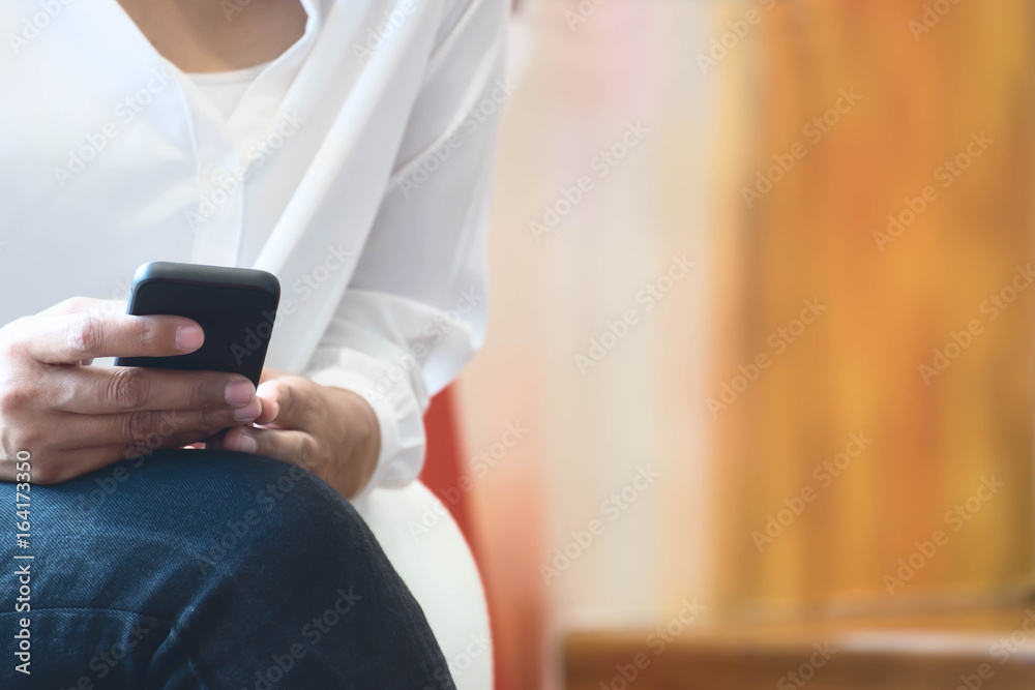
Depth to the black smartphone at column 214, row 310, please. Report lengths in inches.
26.1 inches.
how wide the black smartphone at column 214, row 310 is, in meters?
0.067 meters.
